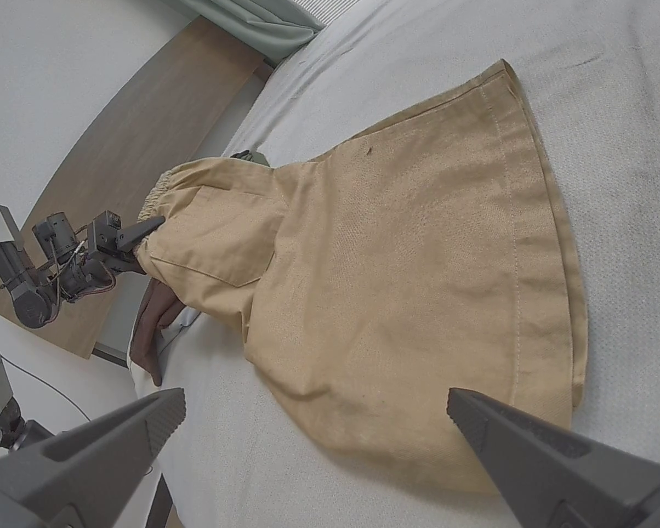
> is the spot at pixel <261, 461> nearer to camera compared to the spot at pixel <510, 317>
no
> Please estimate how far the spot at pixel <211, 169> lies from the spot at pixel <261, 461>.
33.3 cm
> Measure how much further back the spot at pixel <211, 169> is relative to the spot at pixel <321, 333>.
14.8 cm
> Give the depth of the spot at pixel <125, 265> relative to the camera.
32.4 cm
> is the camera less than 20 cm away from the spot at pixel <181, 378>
no
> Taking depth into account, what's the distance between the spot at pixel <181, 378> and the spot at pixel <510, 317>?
41.3 cm
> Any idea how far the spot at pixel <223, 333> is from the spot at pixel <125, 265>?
16.3 cm
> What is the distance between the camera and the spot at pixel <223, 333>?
33.2 cm
